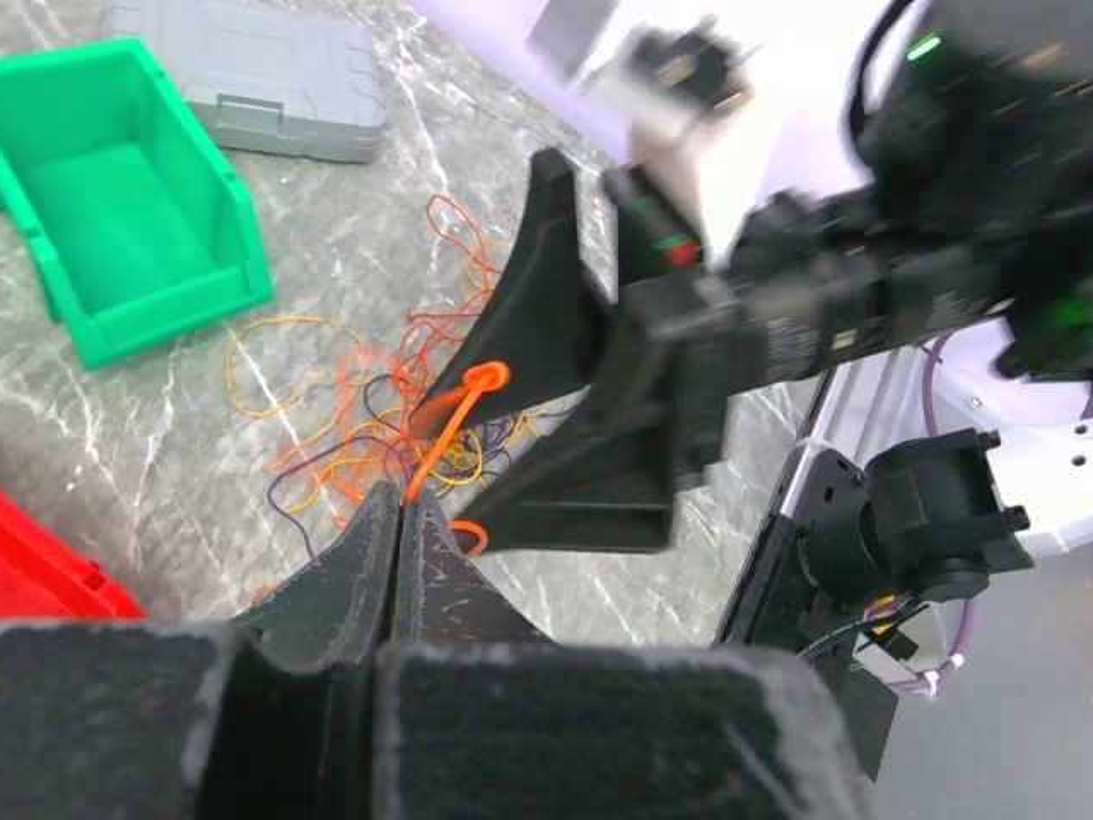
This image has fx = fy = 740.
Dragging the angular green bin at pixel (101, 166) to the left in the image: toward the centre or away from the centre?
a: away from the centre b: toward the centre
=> a
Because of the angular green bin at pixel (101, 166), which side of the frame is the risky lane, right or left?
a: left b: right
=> a
